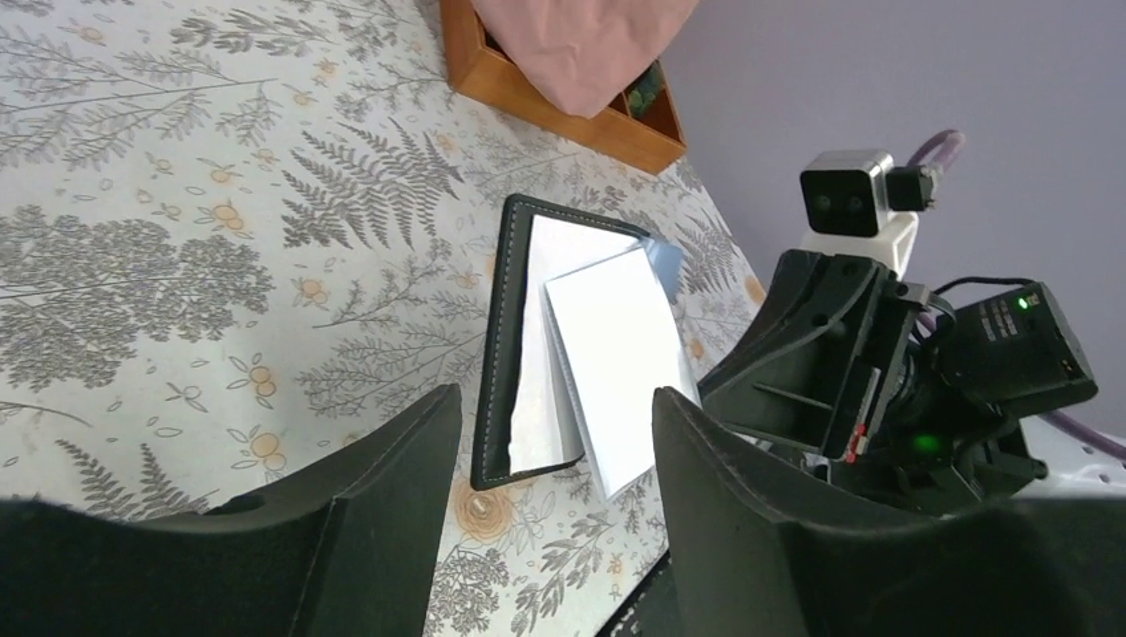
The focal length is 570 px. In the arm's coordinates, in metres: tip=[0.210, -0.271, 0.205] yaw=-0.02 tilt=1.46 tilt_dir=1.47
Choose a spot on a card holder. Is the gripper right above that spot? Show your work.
Card holder: pixel (490, 467)
Spot straight below the gripper: (314, 529)
Gap right in the picture ~ 0.016 m
Gap up in the picture ~ -0.001 m
Picture right, in the arm's axes = (cos(yaw), sin(yaw)) = (cos(-0.02), sin(-0.02)) = (1.000, -0.020)
Picture up, in the arm's axes = (-sin(yaw), cos(yaw)) = (0.020, 1.000)
Move = gap right * picture right + gap up * picture up = 0.016 * (1.000, -0.020) + (-0.001) * (0.020, 1.000) = (0.016, -0.001) m
New position = tip + move = (0.210, -0.271) + (0.016, -0.001) = (0.226, -0.272) m
Distance to move = sqrt(0.016**2 + (-0.001)**2) = 0.016 m
Lined up (within 0.02 m)? 0.016 < 0.02, so yes
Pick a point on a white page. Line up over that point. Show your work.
White page: pixel (611, 312)
Spot straight below the gripper: (314, 529)
Gap right in the picture ~ 0.044 m
Gap up in the picture ~ 0.057 m
Picture right, in the arm's axes = (cos(yaw), sin(yaw)) = (cos(-0.02), sin(-0.02)) = (1.000, -0.020)
Picture up, in the arm's axes = (-sin(yaw), cos(yaw)) = (0.020, 1.000)
Move = gap right * picture right + gap up * picture up = 0.044 * (1.000, -0.020) + 0.057 * (0.020, 1.000) = (0.045, 0.056) m
New position = tip + move = (0.210, -0.271) + (0.045, 0.056) = (0.255, -0.215) m
Distance to move = sqrt(0.045**2 + 0.056**2) = 0.072 m
Lined up before the move (within 0.02 m)? 0.072 >= 0.02, so no
